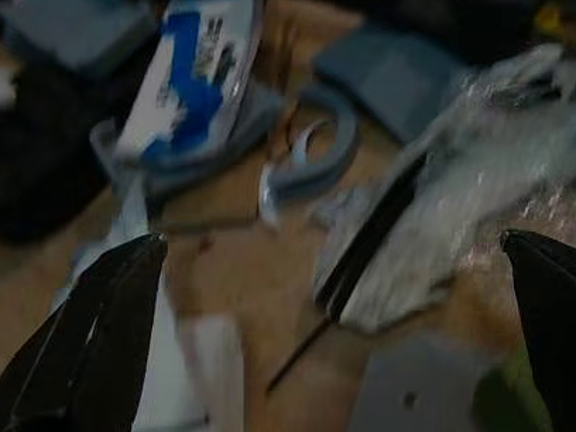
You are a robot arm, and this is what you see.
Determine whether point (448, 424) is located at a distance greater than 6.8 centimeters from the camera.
yep
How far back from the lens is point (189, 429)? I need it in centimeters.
17.5
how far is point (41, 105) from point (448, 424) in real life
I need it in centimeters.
22.9
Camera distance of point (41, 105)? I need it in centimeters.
27.5
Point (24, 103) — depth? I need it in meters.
0.278
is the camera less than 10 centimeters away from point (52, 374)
yep
